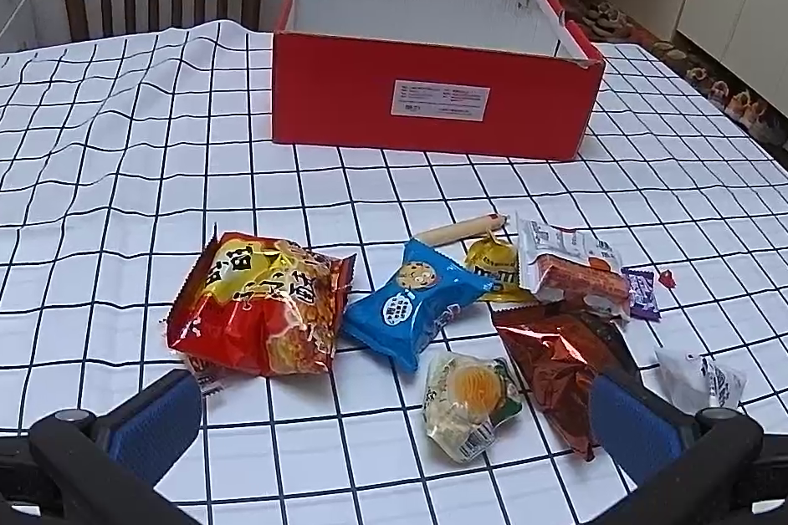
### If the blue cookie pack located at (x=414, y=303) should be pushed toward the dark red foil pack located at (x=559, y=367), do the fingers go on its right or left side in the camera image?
left

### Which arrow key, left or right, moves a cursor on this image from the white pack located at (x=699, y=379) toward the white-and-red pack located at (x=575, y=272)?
left

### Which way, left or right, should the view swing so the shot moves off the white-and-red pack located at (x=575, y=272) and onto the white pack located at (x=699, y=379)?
right

